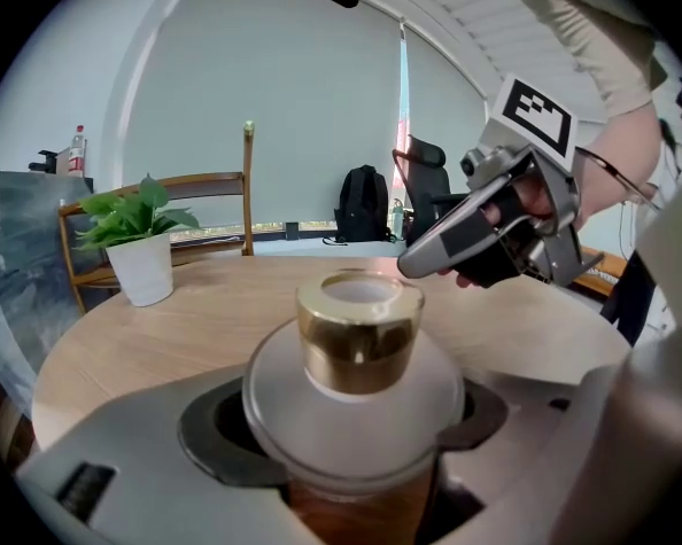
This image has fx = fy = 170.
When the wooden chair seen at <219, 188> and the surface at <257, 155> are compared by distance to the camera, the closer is the wooden chair seen at <219, 188>.
